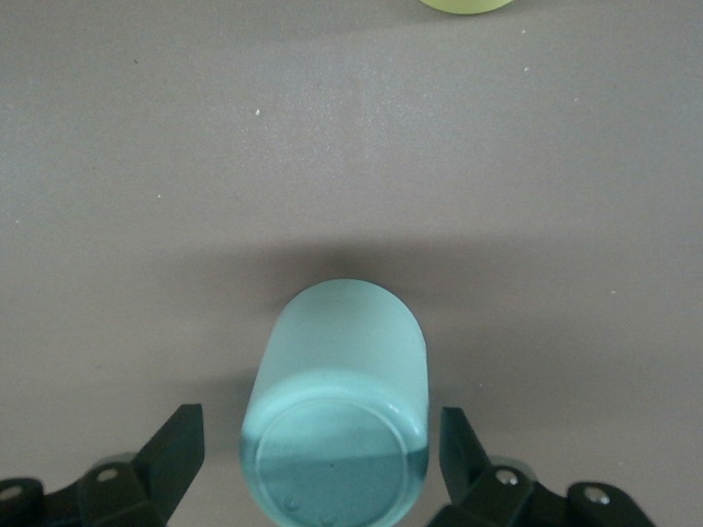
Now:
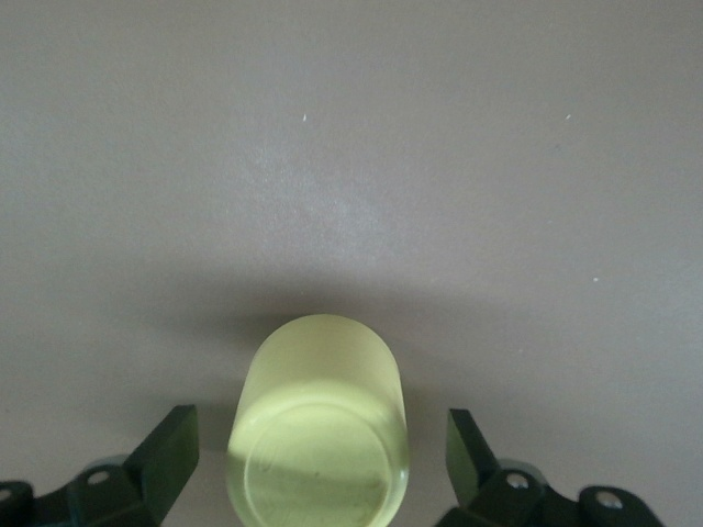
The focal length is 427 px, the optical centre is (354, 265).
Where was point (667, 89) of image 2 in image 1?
out of view
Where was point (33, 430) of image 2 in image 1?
[166, 70]
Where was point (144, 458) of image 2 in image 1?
on the gripper
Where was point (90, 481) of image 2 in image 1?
on the gripper
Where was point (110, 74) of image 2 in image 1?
out of view
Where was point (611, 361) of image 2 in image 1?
out of view
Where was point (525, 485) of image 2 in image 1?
on the gripper
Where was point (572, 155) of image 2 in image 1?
out of view
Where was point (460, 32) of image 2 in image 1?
out of view
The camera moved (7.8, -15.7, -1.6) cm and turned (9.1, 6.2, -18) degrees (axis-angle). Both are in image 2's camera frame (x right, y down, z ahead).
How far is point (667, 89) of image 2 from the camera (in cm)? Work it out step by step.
Same point in image 1: out of view, so can't triangulate
Depth ~ 21.3 cm
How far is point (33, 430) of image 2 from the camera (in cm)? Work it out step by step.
Same point in image 1: (166, 70)
Lens distortion: small
Without the rotation = (166, 70) rotated by (-9.1, -6.2, 18) degrees = (183, 86)
Parallax in y = 86 - 430 = -344 px
Pixels from centre = 86 - 265 = -179 px
Depth = (focal length * move down - pixels from centre * move ahead) / parallax = (427 * (-15.7) - (-179) * (-1.6)) / (-344) = (-6703.9 - 286.4) / (-344) = -6990.3 / (-344) = 20.3 cm
